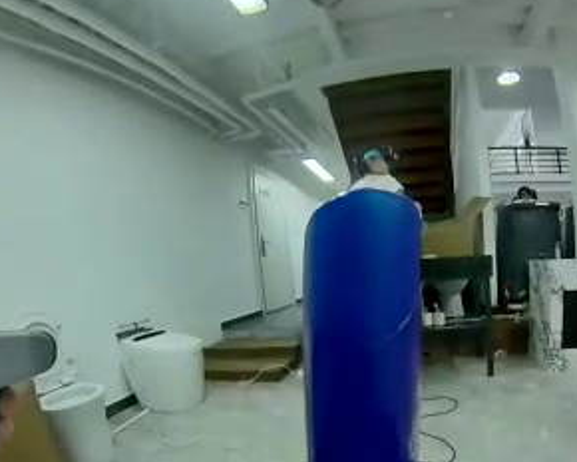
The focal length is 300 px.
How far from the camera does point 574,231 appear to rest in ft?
6.873

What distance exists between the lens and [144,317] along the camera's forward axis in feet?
7.987

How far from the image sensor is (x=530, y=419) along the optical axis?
981 millimetres

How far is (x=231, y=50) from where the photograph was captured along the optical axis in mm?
2836

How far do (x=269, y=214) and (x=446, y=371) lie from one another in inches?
140.14

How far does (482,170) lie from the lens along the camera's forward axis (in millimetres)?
2444

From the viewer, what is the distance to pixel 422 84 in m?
3.055

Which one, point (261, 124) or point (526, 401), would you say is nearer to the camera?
point (526, 401)

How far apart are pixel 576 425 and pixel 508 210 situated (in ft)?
6.456

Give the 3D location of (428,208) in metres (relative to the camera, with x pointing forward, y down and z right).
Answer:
(4.166, -0.409, 2.015)

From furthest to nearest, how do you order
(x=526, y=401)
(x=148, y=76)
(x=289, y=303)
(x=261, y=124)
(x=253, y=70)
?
(x=289, y=303) → (x=261, y=124) → (x=253, y=70) → (x=148, y=76) → (x=526, y=401)

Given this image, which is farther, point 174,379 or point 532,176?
point 532,176

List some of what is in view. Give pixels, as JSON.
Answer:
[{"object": "blue bottle", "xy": [361, 451]}]

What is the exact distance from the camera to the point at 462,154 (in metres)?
3.148

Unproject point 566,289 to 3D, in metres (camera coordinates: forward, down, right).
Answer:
(1.451, 0.289, 1.837)

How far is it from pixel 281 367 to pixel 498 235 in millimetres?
2287

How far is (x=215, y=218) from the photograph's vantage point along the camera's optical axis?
11.944 ft

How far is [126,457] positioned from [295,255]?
14.327ft
